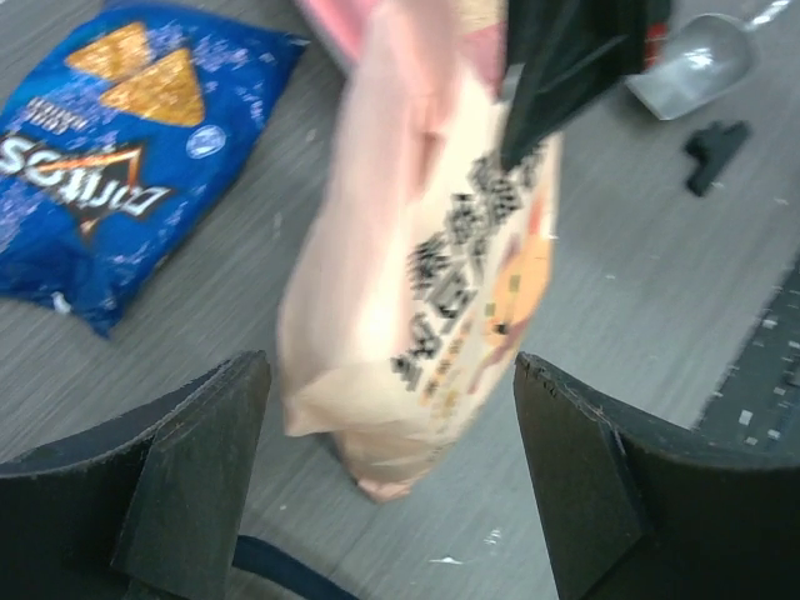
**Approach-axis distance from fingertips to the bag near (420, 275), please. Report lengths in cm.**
5.2

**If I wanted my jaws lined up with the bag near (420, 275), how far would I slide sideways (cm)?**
right 1.2

